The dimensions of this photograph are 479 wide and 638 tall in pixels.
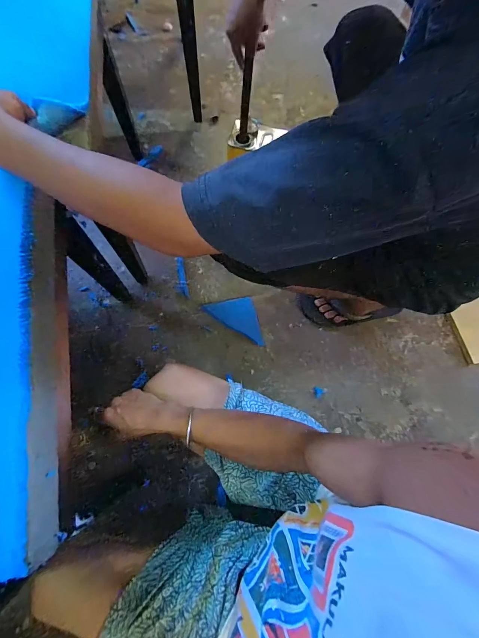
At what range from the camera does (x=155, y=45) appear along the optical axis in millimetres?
1205

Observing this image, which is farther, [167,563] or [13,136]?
[167,563]

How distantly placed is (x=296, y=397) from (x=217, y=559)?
41.0cm

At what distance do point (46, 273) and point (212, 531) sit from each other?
51.0 cm

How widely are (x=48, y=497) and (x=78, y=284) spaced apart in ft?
2.108

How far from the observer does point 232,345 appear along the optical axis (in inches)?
32.50

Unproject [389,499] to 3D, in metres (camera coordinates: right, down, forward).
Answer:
(0.123, 0.147, 0.242)

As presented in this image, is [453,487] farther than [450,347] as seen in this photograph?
No

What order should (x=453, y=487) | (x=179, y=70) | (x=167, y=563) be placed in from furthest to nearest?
(x=179, y=70) → (x=167, y=563) → (x=453, y=487)

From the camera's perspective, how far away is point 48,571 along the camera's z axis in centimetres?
48.9

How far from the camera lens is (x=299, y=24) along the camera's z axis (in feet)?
4.383

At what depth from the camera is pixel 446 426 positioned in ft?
2.534

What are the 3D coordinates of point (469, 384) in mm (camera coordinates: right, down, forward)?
(621, 178, 801)

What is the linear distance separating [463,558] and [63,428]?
427 mm

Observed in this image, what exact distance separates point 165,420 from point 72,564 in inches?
12.52

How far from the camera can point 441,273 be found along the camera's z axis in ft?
1.751

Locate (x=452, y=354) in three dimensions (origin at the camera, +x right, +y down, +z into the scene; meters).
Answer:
(0.595, 0.100, 0.825)

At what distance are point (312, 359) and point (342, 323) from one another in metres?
0.139

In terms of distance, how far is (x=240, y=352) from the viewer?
0.819 m

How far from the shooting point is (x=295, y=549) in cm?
36.4

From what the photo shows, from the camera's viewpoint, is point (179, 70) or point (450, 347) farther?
point (179, 70)

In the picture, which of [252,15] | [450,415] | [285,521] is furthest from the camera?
[450,415]

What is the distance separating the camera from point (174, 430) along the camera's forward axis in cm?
43.8
